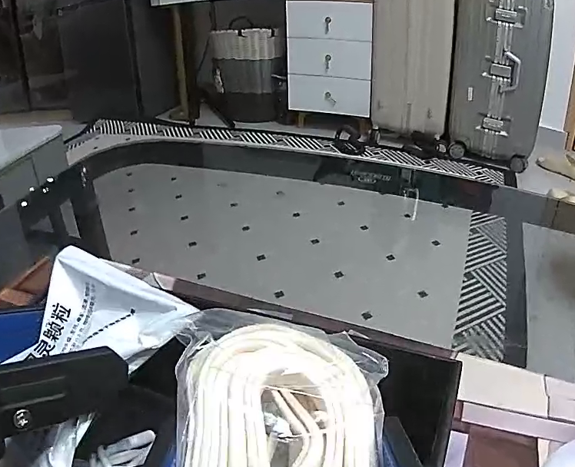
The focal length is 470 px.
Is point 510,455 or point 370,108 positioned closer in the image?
point 510,455

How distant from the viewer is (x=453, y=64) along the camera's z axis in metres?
1.614

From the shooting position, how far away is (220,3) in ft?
7.300

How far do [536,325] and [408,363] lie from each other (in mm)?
196

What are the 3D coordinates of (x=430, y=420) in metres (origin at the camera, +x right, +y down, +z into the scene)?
(0.049, 0.062, 0.145)

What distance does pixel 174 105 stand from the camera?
232.4cm

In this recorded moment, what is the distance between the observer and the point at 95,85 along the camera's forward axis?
2.198 meters

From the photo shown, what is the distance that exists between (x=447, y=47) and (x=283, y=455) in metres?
1.746

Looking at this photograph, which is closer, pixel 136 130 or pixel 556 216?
pixel 556 216

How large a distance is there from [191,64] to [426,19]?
1194 millimetres

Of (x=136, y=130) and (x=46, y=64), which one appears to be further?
(x=46, y=64)

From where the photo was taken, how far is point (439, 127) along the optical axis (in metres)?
1.738

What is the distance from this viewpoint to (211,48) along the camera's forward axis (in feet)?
6.713

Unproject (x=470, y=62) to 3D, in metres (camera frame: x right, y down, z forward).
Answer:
(0.655, -0.643, 1.552)

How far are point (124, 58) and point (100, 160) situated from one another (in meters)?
1.733

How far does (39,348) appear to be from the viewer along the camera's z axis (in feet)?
0.467

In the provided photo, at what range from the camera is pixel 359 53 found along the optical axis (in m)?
1.729
